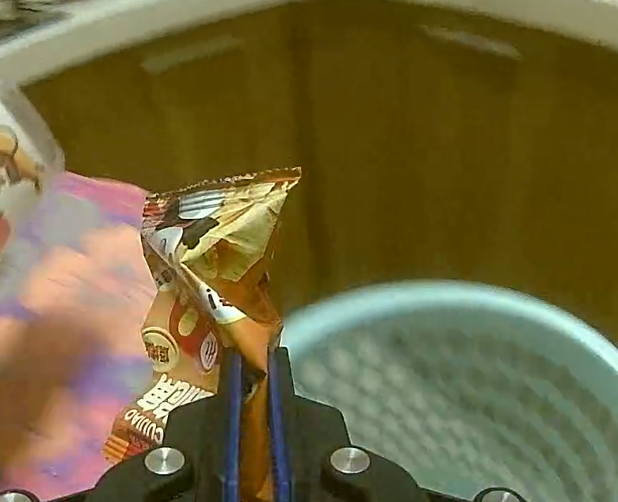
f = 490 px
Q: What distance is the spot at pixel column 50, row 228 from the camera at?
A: 0.319 m
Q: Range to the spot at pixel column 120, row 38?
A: 0.541 m
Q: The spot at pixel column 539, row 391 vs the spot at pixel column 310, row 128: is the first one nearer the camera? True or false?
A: true
